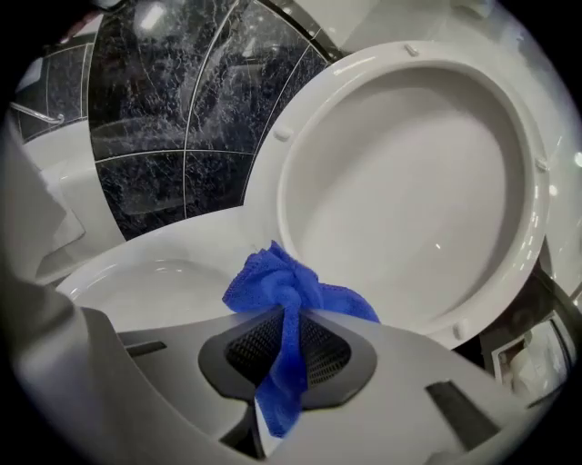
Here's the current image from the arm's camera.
What's the depth to the cloth located at (282, 285) in m? Answer: ~0.112 meters
Does the raised seat located at (410, 181) fall at a range of less than 0.2 meters from the camera? Answer: yes
Check whether the distance from the camera to point (346, 161) is below 0.06 meters. Answer: no
Determine whether point (256, 125) is positioned at a distance of less than 0.53 meters from the camera. Answer: yes
In three-dimensional space, how far apart are the cloth located at (282, 285) and the raised seat located at (410, 181) in m? Answer: ~0.171 meters
